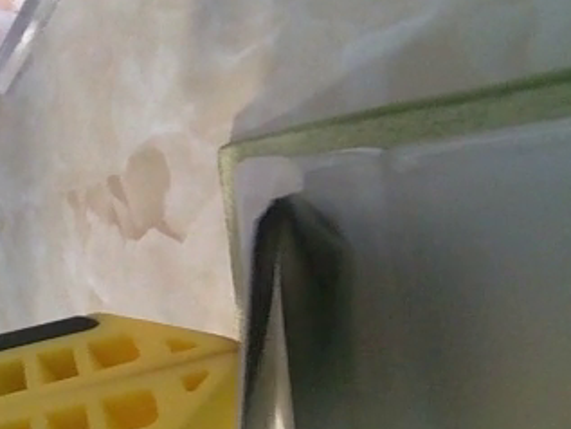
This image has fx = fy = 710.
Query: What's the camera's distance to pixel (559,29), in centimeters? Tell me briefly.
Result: The range from the camera to pixel (559,29) is 10.1 cm.
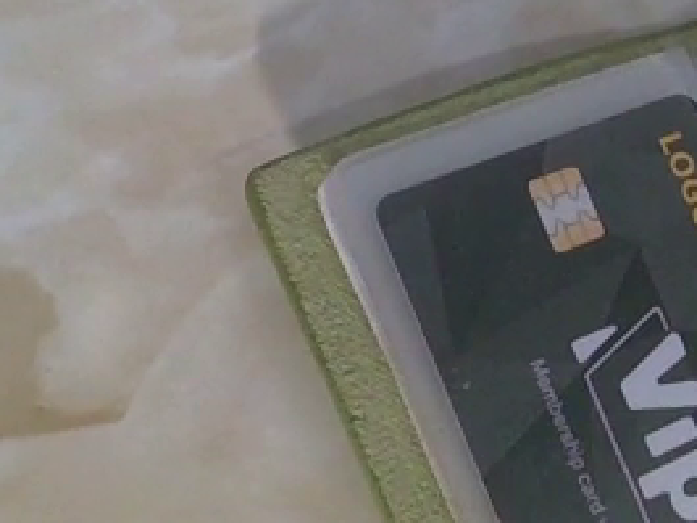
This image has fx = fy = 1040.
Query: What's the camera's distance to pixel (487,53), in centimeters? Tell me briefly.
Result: The range from the camera to pixel (487,53) is 16.3 cm.
